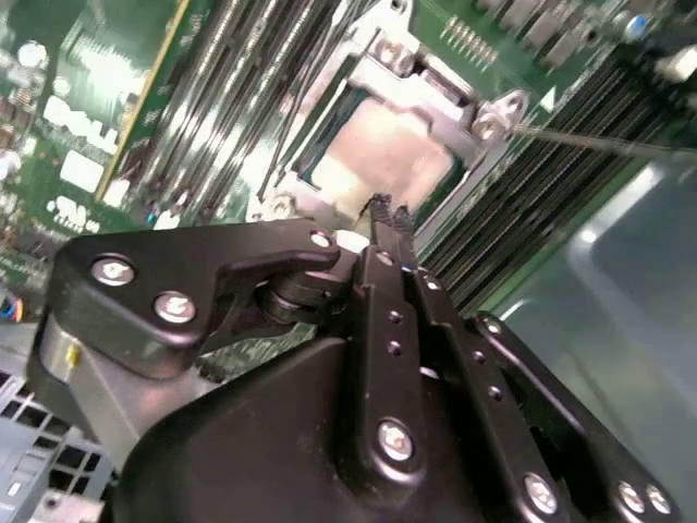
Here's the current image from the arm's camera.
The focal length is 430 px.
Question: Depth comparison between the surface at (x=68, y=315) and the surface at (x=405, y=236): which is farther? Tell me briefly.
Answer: The surface at (x=405, y=236) is deeper.

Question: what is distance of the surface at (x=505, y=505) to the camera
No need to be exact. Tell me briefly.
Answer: Roughly 6 centimetres from the viewpoint.

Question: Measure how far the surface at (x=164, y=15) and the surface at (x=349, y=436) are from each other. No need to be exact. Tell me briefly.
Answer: The distance is about 14 centimetres.

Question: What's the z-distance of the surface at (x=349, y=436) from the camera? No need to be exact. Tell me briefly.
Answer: It's about 6 centimetres away.

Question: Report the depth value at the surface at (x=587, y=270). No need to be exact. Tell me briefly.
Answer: Looks like 18 centimetres.

